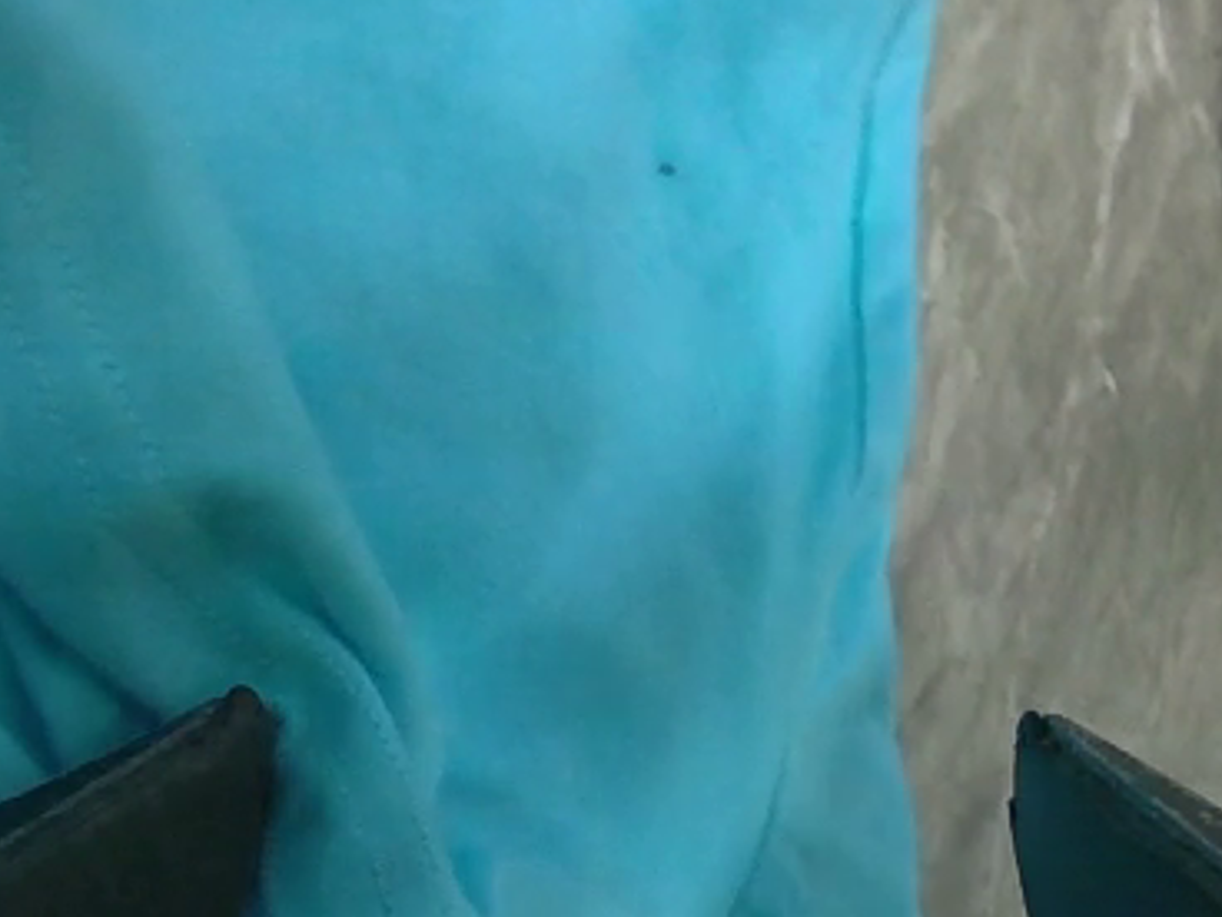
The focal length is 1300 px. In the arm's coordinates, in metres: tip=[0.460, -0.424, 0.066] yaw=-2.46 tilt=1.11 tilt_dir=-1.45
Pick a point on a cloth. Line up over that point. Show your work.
Cloth: at (376, 323)
Spot straight below the gripper: (450, 707)
Gap right in the picture ≈ -0.012 m
Gap up in the picture ≈ 0.050 m
Picture right, in the arm's axes = (cos(yaw), sin(yaw)) = (cos(-2.46), sin(-2.46)) = (-0.777, -0.630)
Picture up, in the arm's axes = (-sin(yaw), cos(yaw)) = (0.630, -0.777)
Move = gap right · picture right + gap up · picture up = -0.012 · (-0.777, -0.630) + 0.050 · (0.630, -0.777) = (0.041, -0.031) m
New position = tip + move = (0.460, -0.424) + (0.041, -0.031) = (0.501, -0.455) m
Distance to move = √(0.041² + (-0.031)²) = 0.051 m
Lined up before moving (within 0.02 m)? 0.051 ≥ 0.02, so no
